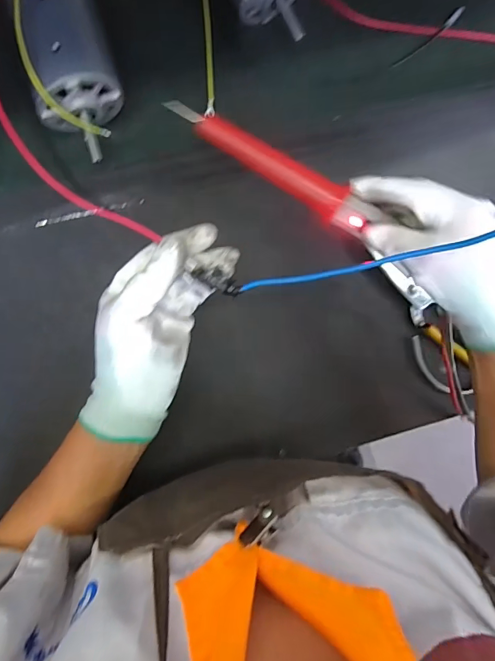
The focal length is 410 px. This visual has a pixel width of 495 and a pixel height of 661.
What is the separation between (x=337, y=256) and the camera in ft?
1.501

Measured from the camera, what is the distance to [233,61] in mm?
440

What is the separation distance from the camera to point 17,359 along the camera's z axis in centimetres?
39.4

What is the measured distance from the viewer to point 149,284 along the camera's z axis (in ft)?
0.956

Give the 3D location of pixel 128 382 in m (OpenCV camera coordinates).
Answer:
(-0.088, 0.037, 0.292)

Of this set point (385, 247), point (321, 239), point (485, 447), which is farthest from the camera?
point (321, 239)

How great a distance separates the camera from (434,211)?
342mm

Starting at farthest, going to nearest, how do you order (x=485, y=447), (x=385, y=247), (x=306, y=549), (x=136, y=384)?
(x=485, y=447) → (x=385, y=247) → (x=136, y=384) → (x=306, y=549)

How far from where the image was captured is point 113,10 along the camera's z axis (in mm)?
401

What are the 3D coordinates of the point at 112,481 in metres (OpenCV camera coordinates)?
(-0.108, 0.117, 0.320)

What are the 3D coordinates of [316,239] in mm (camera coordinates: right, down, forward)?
(70, -99, 455)

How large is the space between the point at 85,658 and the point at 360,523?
0.526 ft

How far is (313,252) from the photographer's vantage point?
18.05 inches

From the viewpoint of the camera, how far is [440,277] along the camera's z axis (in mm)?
343

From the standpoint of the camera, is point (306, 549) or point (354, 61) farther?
point (354, 61)

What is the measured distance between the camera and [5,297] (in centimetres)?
38.9

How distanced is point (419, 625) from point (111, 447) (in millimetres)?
212

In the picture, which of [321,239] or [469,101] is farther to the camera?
[469,101]

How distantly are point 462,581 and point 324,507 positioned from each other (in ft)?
0.243

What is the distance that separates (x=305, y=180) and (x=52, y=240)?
25.7 centimetres

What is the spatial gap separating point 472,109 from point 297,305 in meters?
0.310

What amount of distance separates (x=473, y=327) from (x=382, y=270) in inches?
5.24

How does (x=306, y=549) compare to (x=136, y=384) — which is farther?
(x=136, y=384)
